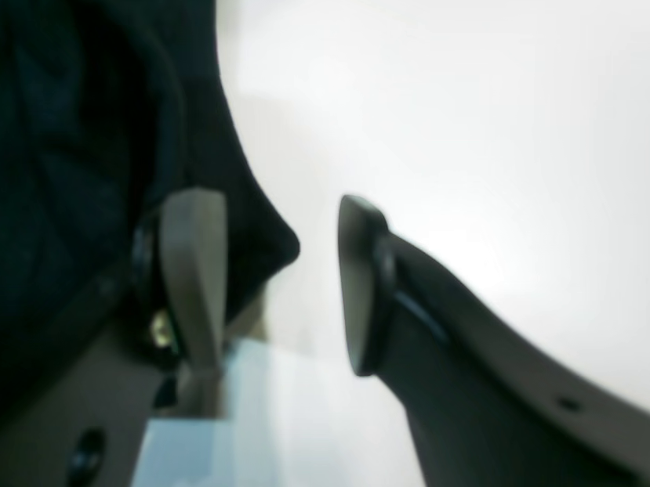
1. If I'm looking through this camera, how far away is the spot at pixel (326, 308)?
6.9 in.
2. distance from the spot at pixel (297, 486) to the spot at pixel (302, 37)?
7.4 in.
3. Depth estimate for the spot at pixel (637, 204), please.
7.8 in.
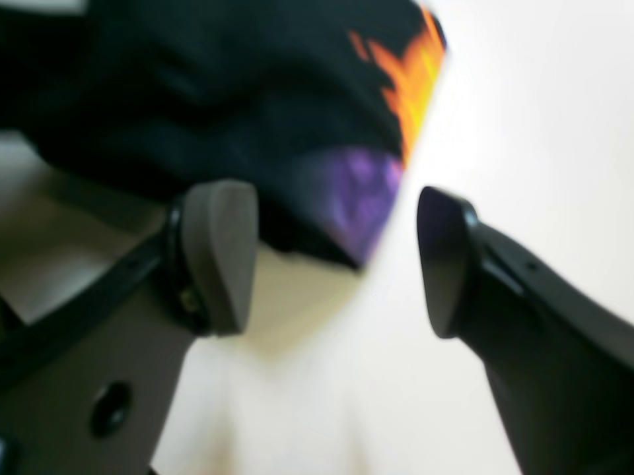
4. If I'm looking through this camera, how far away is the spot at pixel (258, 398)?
7.7 in.
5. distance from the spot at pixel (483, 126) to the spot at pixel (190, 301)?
8.4 in.
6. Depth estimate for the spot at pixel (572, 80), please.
9.3 in.
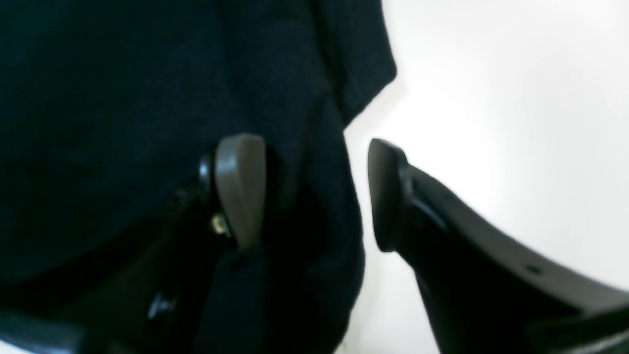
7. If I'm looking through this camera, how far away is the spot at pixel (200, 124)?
5.1 in.
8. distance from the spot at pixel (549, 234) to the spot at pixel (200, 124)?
8.2 in.
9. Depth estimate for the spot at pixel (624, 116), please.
6.5 in.
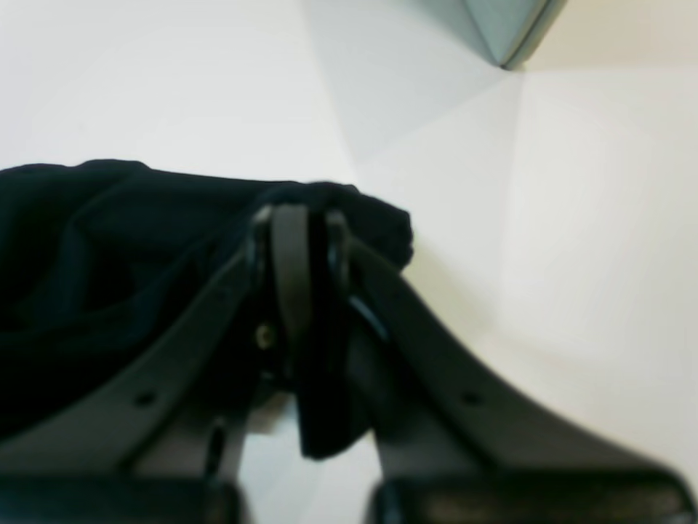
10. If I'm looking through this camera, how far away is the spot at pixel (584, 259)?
12.5 in.
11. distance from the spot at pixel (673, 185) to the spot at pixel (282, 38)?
14.1 in.
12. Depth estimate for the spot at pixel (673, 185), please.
14.0 in.
